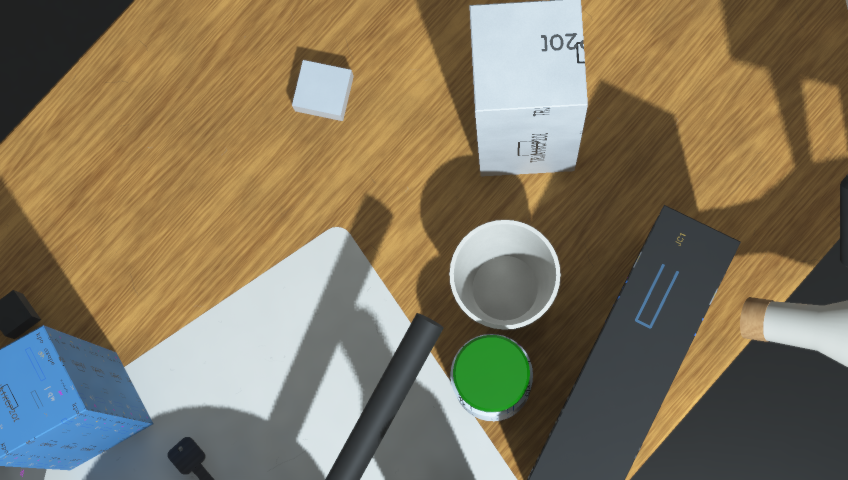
What's the distance to the box near (63, 401) from the camera position? Tell me briefly.
Maybe 1.07 meters.

Depth of pixel (14, 33) from the viewer? Tell me briefly.
About 2.25 meters from the camera.

How far back from the lens is the jar near (491, 377)? Tell me briefly.
1.17 meters.

Let me know the depth of the cup near (505, 274). Tell me briefly.
Estimated at 1.28 meters.

Can you tell how far pixel (802, 286) is from the camera? Tell me briefly.
Roughly 2.14 meters from the viewpoint.

Length of the straight line joining the cup near (505, 274) and the box near (63, 401)? Tell me briefly.
About 0.37 meters.

What's the spatial distance between pixel (832, 331) and the jar near (491, 377)? Tell me briefly.
Roughly 0.24 meters in a straight line.

Say the depth of pixel (832, 331). Tell me briefly.
Roughly 1.12 meters from the viewpoint.

